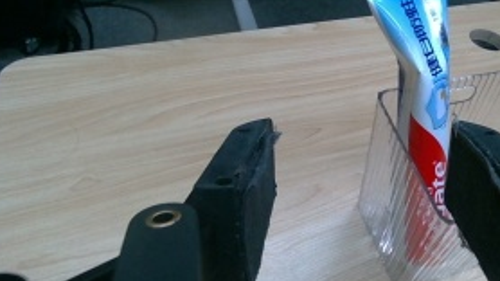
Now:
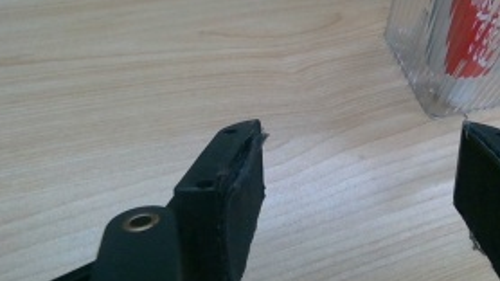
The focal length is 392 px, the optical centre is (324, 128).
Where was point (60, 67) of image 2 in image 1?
[78, 265]
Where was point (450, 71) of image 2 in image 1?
[410, 261]
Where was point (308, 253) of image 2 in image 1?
out of view
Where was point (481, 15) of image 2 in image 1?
[427, 235]
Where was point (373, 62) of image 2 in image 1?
[348, 234]
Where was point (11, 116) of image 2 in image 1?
out of view
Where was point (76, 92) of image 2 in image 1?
out of view
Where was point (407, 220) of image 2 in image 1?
out of view
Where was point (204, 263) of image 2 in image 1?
on the gripper
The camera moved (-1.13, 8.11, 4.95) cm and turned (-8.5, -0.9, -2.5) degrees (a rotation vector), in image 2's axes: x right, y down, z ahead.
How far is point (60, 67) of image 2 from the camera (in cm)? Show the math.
Same point in image 1: (78, 265)
Lens distortion: small
Corrected for the turn = (78, 265) rotated by (8.5, 0.9, 2.5) degrees = (91, 192)
Disparity in y = 192 - 67 = 125 px
Pixels from centre = 192 - 128 = 64 px
Depth = (focal length · move down - pixels from centre · move ahead) / disparity = (392 · 8.11 - 64 · 4.95) / 125 = (3179.12 - 316.8) / 125 = 2862.32 / 125 = 22.9 cm
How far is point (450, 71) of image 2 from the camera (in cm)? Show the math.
Same point in image 1: (410, 261)
Lens distortion: small
Corrected for the turn = (410, 261) rotated by (8.5, 0.9, 2.5) degrees = (409, 203)
Disparity in y = 203 - 71 = 132 px
Pixels from centre = 203 - 128 = 75 px
Depth = (focal length · move down - pixels from centre · move ahead) / disparity = (392 · 8.11 - 75 · 4.95) / 132 = (3179.12 - 371.25) / 132 = 2807.87 / 132 = 21.3 cm
